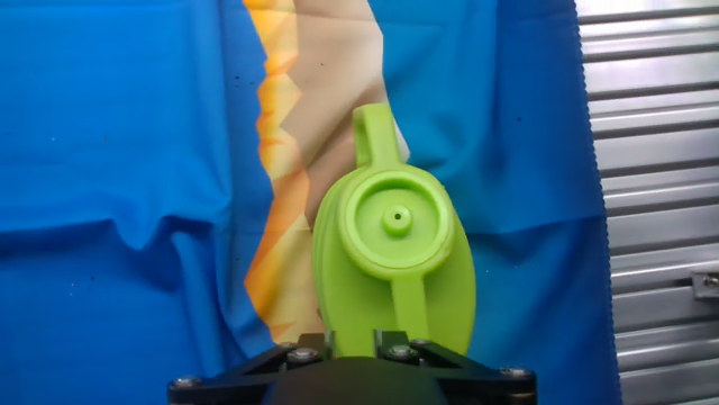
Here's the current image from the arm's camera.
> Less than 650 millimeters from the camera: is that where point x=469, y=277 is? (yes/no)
yes
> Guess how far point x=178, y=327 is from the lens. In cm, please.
about 47.7 centimeters
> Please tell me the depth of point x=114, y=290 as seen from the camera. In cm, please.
about 47.4 centimeters
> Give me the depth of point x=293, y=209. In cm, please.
about 48.8 centimeters
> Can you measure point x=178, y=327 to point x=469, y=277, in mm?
about 282 millimeters
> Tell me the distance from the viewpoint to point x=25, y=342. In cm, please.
about 46.4 centimeters
